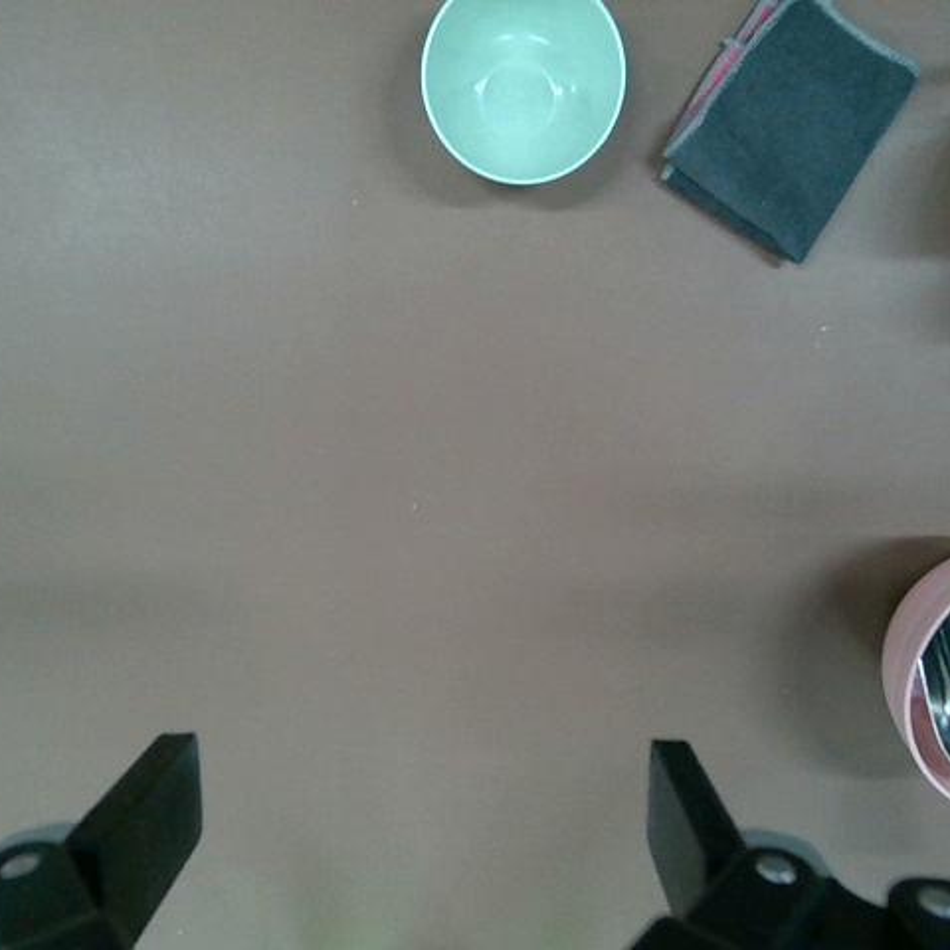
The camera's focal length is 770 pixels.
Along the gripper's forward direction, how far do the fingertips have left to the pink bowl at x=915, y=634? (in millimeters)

324

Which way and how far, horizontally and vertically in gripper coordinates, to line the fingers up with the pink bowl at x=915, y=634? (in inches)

11.7 to the right, 3.2 down

